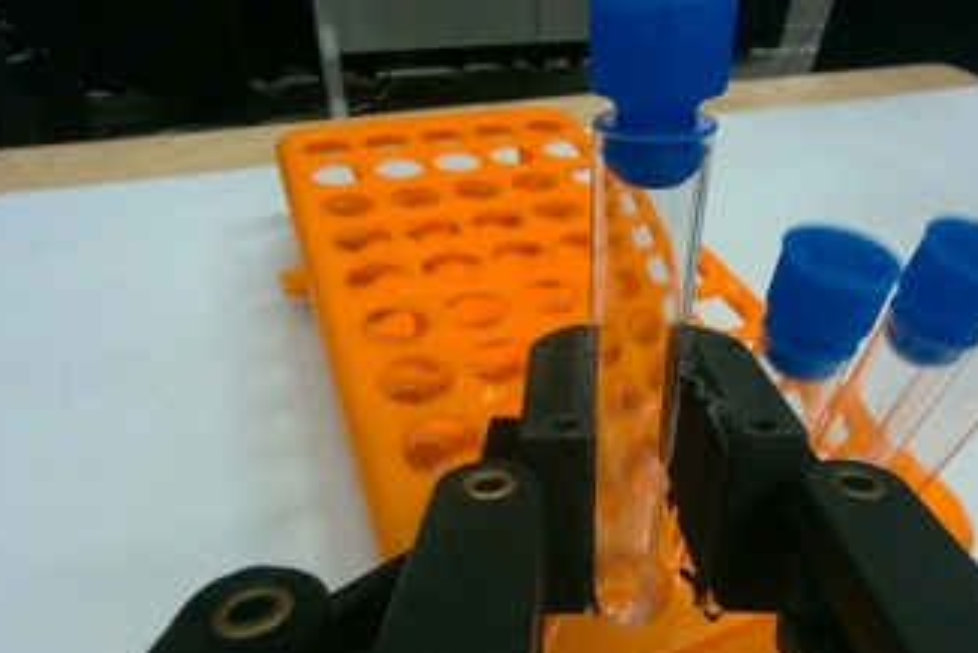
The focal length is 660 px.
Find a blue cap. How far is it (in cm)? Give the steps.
Position in the image: (835, 278)
Endpoints: (773, 279), (867, 327)
Size in pixels = √((867 − 773)² + (327 − 279)²) = 106 px
Real size ≈ 1.4 cm
Depth = focal length × real size ÷ size in pixels = 660 × 1.4 ÷ 106 = 8.7 cm
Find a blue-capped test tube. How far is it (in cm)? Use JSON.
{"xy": [967, 272], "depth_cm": 9.1}
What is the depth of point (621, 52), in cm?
5.8
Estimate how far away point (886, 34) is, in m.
1.326
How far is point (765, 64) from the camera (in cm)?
244.3
